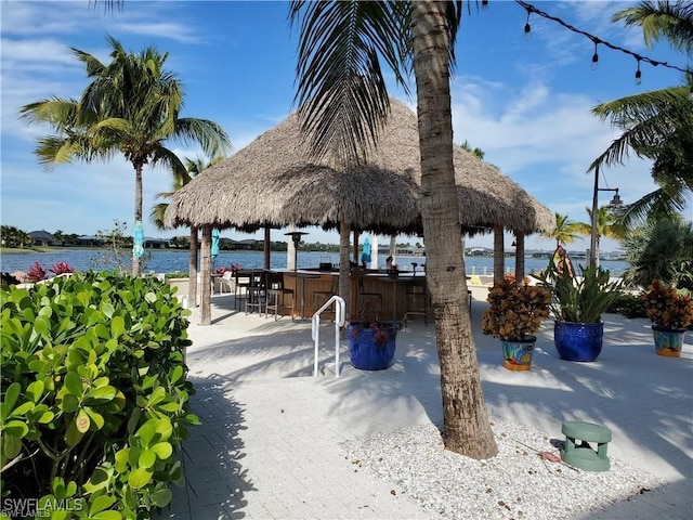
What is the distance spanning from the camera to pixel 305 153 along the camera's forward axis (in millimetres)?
10008

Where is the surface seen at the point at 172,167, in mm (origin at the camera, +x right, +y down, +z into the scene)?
(-5581, -2973, 15453)

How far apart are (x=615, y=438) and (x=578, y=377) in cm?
210

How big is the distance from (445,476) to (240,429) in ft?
5.68

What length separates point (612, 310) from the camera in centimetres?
1352

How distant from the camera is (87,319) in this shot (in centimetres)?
198

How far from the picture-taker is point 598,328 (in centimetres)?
672

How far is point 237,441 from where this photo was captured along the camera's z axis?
3.71 meters

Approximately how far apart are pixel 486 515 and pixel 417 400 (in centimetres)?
213

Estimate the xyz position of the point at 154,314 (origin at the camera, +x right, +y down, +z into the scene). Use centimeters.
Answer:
(-100, 29, 251)

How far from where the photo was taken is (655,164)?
10461mm

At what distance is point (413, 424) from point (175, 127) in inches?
533

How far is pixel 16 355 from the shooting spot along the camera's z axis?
4.72 ft

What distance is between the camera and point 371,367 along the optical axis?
5.96 metres

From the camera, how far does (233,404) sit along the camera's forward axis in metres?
4.60

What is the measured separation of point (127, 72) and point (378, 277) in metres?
9.79

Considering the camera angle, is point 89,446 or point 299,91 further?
point 299,91

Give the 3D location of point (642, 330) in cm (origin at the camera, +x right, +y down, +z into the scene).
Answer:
(644, 154, 1047)

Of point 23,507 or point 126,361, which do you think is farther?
point 126,361

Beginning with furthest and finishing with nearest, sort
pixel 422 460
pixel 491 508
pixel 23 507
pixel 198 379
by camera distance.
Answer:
pixel 198 379, pixel 422 460, pixel 491 508, pixel 23 507

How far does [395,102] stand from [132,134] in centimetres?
739

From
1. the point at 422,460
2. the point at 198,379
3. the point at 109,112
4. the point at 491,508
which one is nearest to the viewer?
the point at 491,508
